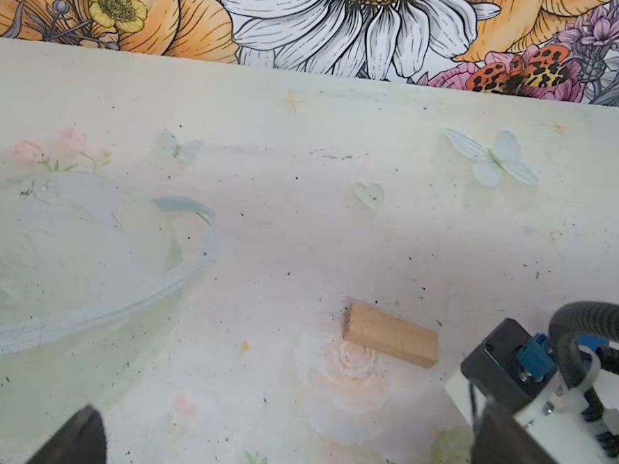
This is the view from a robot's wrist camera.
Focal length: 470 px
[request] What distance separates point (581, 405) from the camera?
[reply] ~219 mm
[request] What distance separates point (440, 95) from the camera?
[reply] ~600 mm
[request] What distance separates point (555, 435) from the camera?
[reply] ~225 mm
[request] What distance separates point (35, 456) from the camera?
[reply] ~82 mm
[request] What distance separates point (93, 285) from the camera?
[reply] ~354 mm
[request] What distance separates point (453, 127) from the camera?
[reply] ~573 mm
